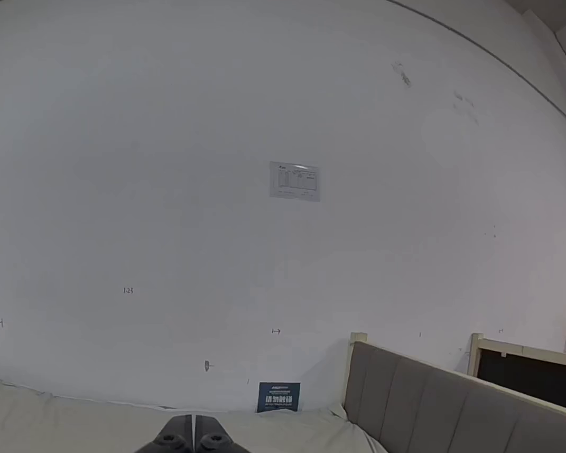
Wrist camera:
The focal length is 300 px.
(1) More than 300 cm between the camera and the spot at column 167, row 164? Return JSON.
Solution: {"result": false}
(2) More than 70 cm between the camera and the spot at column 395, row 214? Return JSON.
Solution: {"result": true}
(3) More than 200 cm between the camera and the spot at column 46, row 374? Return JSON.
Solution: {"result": false}
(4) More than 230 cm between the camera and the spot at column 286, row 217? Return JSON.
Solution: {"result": false}
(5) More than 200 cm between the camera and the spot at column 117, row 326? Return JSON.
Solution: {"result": false}
